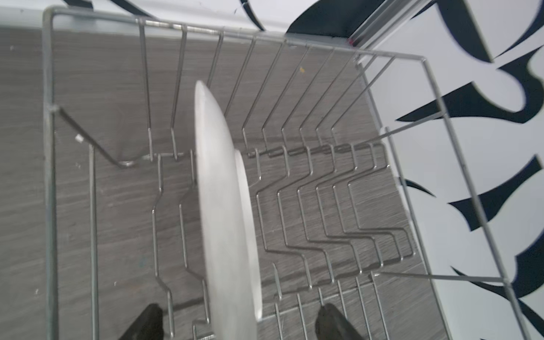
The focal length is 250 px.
the spot at pixel <97, 68> observed depth: 23.2 centimeters.
the spot at pixel <424, 216> camera range: 44.1 centimeters.
the spot at pixel <178, 299> camera depth: 21.2 centimeters.
the spot at pixel <17, 326> z distance from camera: 15.8 centimeters.
3D distance between the spot at pixel <525, 33> and the spot at pixel <424, 216>: 25.0 centimeters.
the spot at pixel <322, 31> depth from viewpoint: 42.7 centimeters.
lens-to-spot at pixel <436, 1> distance: 38.6 centimeters.
